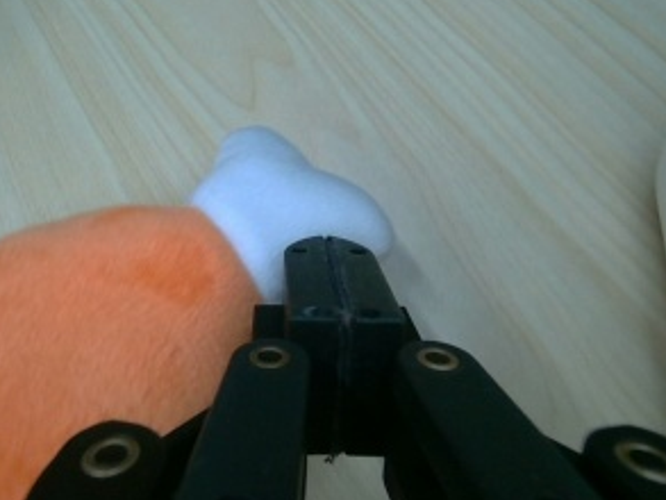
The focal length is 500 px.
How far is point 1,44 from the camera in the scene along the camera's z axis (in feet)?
0.55

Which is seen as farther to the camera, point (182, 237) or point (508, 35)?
point (508, 35)

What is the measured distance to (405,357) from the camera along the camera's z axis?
0.07 meters

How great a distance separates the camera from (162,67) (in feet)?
0.55

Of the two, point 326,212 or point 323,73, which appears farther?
point 323,73

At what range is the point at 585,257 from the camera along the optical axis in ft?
0.48

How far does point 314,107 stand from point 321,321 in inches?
4.17

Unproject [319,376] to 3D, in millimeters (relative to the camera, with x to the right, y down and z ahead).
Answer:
(-2, 19, 76)

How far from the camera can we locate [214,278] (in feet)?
0.35

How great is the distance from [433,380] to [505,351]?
7.4 cm

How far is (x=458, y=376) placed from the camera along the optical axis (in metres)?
0.07

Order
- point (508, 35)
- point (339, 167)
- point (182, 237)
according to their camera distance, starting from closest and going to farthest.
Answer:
point (182, 237)
point (339, 167)
point (508, 35)

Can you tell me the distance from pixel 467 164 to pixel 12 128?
0.484 feet

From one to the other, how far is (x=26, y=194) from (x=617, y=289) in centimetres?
17.3

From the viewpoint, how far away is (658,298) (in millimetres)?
144

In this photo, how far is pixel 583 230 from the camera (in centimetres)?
15.1

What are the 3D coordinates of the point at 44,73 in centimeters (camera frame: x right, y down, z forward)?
(-10.1, -6.2, 16.1)

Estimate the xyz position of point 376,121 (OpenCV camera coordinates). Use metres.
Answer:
(0.014, -0.042, 0.163)

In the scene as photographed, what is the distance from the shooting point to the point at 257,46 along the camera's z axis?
0.17 metres

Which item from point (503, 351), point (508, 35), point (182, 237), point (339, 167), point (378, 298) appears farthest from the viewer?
point (508, 35)

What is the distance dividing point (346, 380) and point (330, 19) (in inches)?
5.89

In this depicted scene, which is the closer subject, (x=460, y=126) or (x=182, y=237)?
(x=182, y=237)

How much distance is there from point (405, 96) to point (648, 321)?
96 mm
